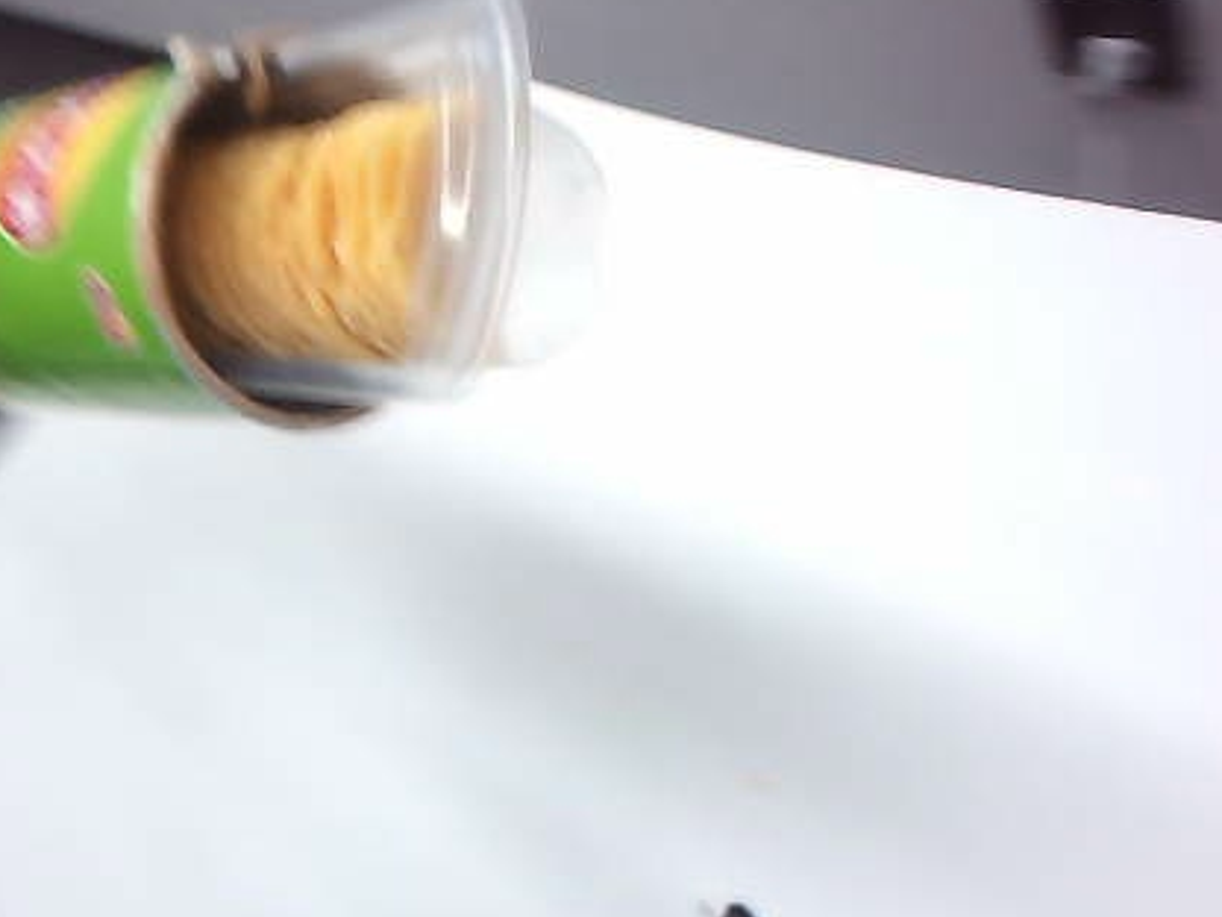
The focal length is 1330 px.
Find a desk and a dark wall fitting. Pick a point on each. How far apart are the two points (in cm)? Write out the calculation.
Desk: pixel (894, 583), depth ≈ 39.0 cm
Dark wall fitting: pixel (1114, 30), depth ≈ 87.0 cm
Gap in the image plane ≈ 41.5 cm
Depth gap = 87.0 − 39.0 = 48.0 cm
Total distance = √(gap in the image plane² + depth gap²) = √(41.5² + 48.0²) = 63.5 cm
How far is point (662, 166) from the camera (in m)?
0.544
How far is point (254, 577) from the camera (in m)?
0.522
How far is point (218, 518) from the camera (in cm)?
55.1
